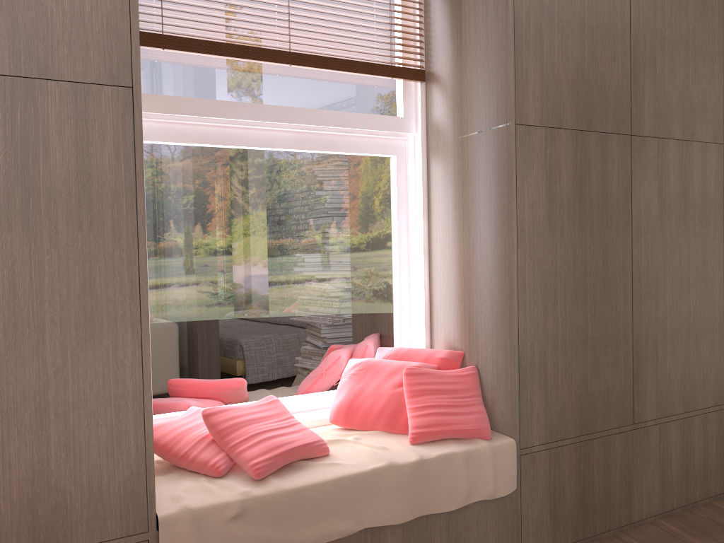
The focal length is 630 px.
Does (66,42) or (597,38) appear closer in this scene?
(66,42)

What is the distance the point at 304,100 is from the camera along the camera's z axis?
279 centimetres

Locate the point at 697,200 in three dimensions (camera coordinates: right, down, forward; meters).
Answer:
(1.64, -0.35, 3.06)

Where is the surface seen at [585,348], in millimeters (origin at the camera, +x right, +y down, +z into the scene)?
(971, 336, 2720)

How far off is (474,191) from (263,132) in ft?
3.13

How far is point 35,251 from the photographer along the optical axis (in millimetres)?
1720

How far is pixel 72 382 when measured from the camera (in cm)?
177

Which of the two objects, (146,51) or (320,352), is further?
(320,352)

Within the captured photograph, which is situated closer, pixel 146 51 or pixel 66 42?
pixel 66 42

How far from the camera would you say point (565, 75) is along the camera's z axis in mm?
2633

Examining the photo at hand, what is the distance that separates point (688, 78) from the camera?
301 centimetres

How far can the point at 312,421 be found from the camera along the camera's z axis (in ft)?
9.11

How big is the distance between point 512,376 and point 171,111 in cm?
174

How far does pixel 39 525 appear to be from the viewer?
1739 mm

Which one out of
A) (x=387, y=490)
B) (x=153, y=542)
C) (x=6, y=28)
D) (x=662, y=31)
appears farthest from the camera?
(x=662, y=31)

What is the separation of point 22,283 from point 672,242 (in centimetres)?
272

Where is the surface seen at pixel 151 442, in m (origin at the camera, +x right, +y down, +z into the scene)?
(-0.63, 0.51, 1.87)

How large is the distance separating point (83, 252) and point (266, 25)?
142 centimetres

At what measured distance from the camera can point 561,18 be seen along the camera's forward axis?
2615mm

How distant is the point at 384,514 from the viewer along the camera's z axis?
224 centimetres

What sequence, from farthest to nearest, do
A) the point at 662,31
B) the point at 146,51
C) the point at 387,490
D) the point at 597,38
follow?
1. the point at 662,31
2. the point at 597,38
3. the point at 146,51
4. the point at 387,490

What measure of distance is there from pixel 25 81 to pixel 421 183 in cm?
179

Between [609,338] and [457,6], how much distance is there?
1624 millimetres
